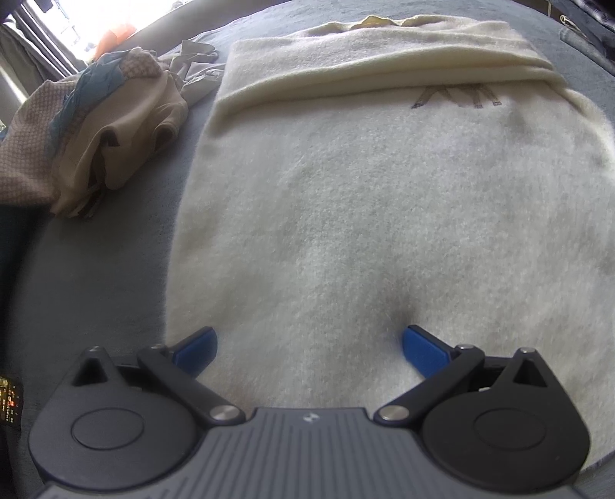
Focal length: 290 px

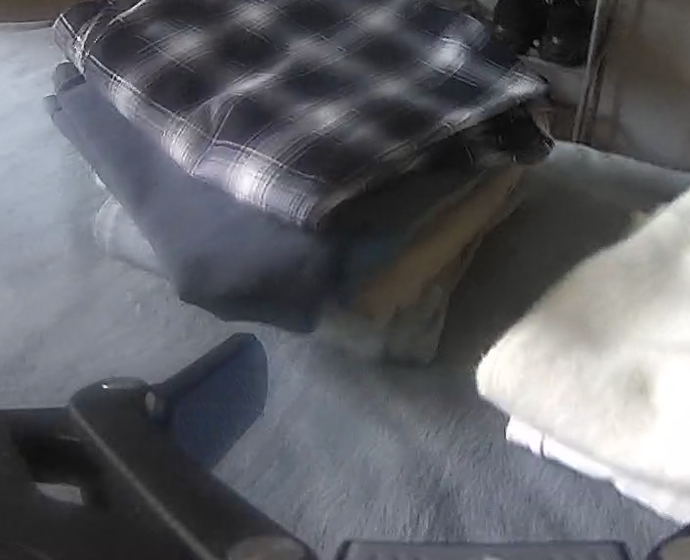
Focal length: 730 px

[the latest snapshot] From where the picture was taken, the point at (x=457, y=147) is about 15.6 in away.
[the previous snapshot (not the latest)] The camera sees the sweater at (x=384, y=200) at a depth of 7.2 in.
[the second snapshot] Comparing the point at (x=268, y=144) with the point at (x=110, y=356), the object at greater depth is the point at (x=110, y=356).
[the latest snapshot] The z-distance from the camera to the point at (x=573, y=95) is 54.7 in.
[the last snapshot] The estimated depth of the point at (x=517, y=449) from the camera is 13.3 in.
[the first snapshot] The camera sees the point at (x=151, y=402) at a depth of 2.4 in.
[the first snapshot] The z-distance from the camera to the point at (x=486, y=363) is 3.3 in.
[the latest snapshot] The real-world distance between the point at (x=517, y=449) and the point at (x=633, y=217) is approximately 10.1 in.
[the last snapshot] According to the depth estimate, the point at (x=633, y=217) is 20.3 in from the camera.
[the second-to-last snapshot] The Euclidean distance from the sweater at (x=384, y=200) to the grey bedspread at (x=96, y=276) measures 11.3 in.
